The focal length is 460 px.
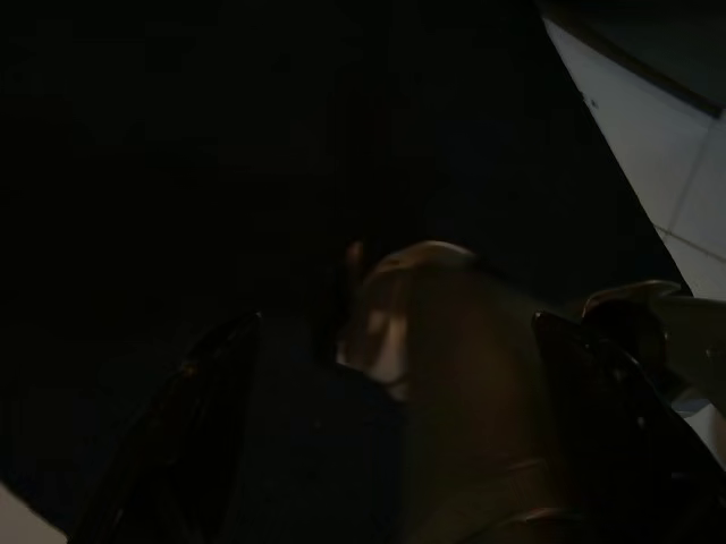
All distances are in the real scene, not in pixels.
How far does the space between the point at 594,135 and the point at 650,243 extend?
0.21 m

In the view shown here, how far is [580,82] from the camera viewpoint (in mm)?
731

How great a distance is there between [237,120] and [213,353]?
0.56 m

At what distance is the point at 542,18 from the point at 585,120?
0.560ft

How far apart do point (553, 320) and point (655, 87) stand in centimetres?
86.0

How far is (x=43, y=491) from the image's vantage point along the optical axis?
1.846 ft

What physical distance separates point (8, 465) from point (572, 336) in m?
0.70

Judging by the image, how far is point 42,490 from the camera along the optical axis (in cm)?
56.3

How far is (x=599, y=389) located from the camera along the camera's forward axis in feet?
0.28

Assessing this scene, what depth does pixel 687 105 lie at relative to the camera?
783 mm

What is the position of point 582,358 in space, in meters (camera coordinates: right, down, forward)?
(0.044, 0.018, 0.092)

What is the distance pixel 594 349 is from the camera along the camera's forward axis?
0.09 metres

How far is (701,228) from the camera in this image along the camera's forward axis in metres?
0.79

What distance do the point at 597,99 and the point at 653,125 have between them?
0.399 feet

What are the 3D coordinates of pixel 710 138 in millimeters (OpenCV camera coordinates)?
(585, -223, 770)

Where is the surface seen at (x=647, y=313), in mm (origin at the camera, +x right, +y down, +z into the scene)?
(181, 28, 293)

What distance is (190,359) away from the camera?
8.6cm

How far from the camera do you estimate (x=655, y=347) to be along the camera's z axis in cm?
28.7
